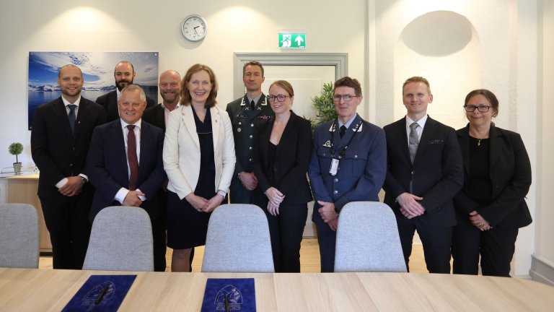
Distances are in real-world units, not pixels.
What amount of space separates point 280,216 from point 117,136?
1.30 meters

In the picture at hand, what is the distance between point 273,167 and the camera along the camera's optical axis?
2.45 m

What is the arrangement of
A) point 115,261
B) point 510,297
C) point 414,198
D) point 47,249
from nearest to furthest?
1. point 510,297
2. point 115,261
3. point 414,198
4. point 47,249

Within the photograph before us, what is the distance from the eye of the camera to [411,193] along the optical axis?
233cm

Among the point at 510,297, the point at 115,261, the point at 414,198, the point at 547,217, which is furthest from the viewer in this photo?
the point at 547,217

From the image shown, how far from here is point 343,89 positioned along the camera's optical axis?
2.30 metres

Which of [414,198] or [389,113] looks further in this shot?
[389,113]

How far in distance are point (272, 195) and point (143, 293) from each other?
1.16 m

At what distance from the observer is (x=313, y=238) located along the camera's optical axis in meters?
4.47

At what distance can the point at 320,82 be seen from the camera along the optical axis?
4465 mm

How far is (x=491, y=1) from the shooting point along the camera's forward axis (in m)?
3.56

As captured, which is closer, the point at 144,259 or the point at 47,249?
the point at 144,259

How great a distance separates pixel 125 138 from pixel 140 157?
18cm

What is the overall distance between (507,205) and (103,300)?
2474 mm

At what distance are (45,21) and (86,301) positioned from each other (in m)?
4.40

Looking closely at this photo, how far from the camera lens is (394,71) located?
433 centimetres

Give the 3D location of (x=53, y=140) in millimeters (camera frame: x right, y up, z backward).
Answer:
(-1730, 120, -2600)

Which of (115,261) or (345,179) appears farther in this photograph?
(345,179)

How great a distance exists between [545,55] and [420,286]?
2.98 meters

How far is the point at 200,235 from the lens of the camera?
2.49 metres

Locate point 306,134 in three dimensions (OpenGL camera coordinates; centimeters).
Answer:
(21, 15, -245)

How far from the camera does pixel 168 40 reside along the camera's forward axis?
14.2 ft

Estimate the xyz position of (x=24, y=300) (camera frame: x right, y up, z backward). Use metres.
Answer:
(-0.96, -0.55, -1.28)
